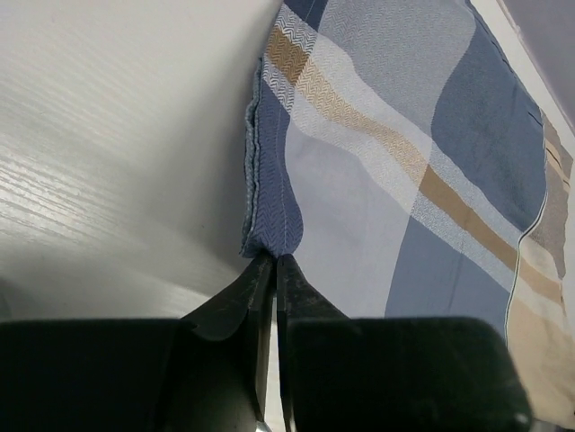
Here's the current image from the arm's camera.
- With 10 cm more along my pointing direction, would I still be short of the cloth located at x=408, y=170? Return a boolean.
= true
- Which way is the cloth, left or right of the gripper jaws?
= right
